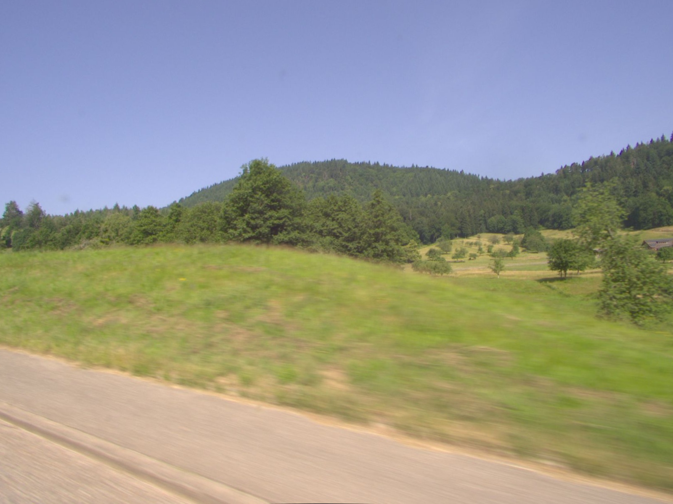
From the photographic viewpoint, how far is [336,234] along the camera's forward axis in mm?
66227

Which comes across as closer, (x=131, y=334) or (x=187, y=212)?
(x=131, y=334)

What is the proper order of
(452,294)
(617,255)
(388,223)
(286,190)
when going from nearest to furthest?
(452,294) < (617,255) < (286,190) < (388,223)

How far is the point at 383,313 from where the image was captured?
19.9 feet

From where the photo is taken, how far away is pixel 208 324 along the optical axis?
5.95 meters

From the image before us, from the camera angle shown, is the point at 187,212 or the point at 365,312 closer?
the point at 365,312

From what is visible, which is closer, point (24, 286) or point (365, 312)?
point (365, 312)

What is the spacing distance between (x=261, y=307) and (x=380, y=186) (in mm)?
54822

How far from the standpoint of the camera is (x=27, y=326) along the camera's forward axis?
23.7 ft

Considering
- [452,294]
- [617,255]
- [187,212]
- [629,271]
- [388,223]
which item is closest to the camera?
[452,294]

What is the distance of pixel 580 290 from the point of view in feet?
258

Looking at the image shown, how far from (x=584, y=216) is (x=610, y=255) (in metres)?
4.91

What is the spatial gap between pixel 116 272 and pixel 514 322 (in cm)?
873

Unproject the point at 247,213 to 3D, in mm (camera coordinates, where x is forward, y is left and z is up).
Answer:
(55439, 12101, 4991)

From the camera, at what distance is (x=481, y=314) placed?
626 centimetres

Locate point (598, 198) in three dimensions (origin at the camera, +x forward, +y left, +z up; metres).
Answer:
(35.81, -22.01, 4.37)

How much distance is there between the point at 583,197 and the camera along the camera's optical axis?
37352 millimetres

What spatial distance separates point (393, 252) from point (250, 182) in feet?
70.2

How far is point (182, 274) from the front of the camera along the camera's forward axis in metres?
8.70

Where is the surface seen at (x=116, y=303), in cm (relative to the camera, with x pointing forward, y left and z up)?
(762, 417, -93)

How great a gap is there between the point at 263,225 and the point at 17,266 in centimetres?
3645

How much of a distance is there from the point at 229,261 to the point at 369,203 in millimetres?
50349

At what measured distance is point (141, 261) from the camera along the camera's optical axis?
33.3ft
